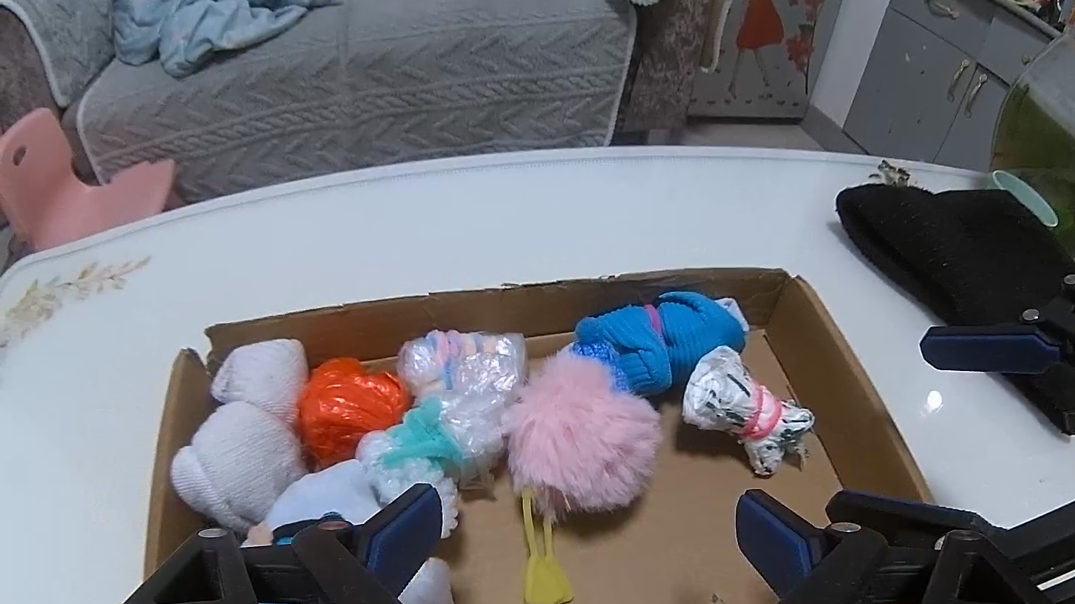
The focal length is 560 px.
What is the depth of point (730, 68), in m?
1.352
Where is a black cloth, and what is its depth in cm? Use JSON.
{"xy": [975, 257], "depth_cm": 33.8}
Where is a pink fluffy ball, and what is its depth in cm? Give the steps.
Location: (583, 441)
Edges: (521, 393), (638, 495)
Span in pixels = sqrt((638 - 521)^2 + (495 - 393)^2) = 155 px
Physical span: about 6.2 cm
Distance = focal length * physical span / span in pixels = 560 * 6.2 / 155 = 22.4 cm
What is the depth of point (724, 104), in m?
1.448
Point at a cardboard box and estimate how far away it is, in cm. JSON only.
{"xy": [658, 575], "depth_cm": 23.1}
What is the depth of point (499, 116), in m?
1.036
